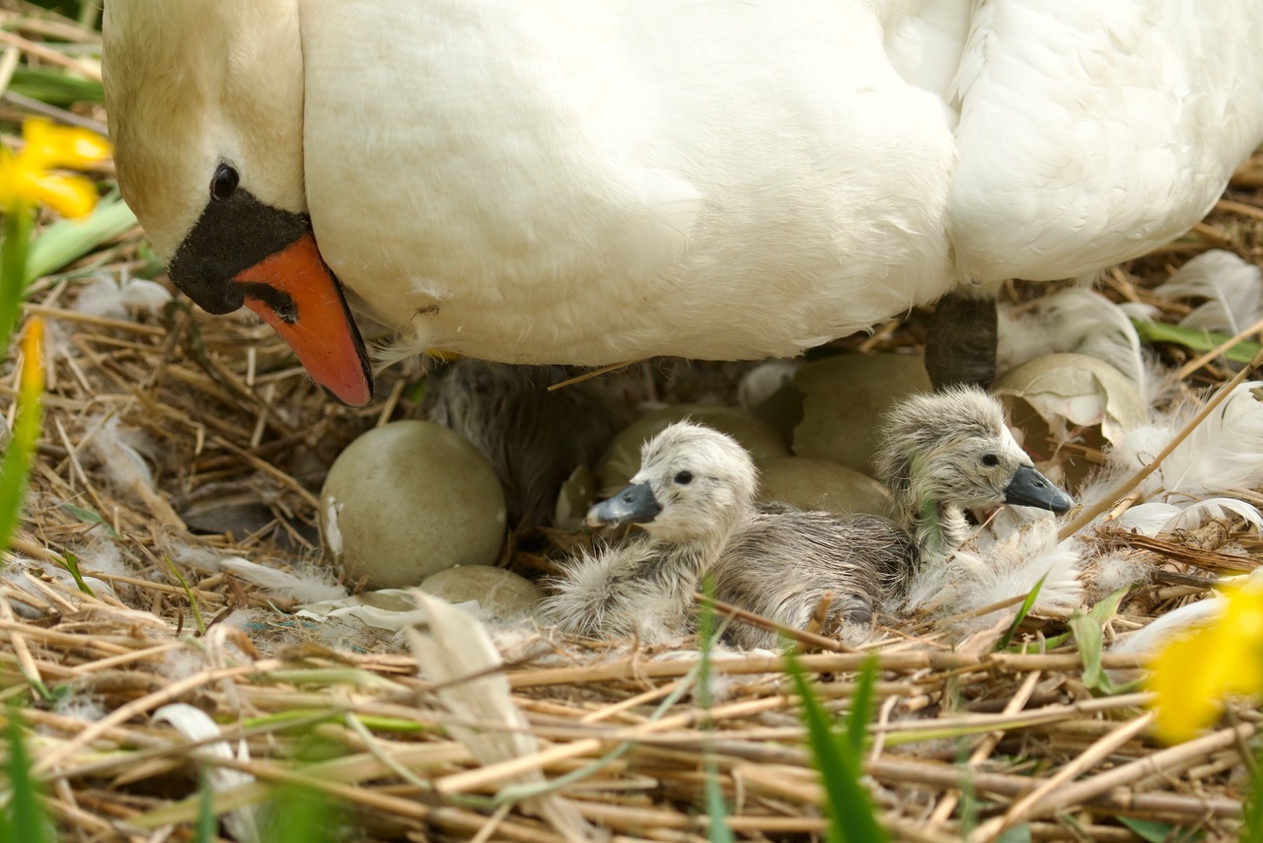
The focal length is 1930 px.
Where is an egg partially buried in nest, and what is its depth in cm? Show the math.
Position in the image: (410, 505)
Opposite edges: (321, 517), (503, 494)
Size in the image = √((503 - 321)² + (517 - 494)²) = 183 px
Real size ≈ 7.6 cm
Distance from the camera = focal length × real size / size in the image = 1930 × 7.6 / 183 = 80.2 cm
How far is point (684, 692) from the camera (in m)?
0.639
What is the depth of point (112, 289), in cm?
96.3
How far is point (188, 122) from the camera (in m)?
0.680
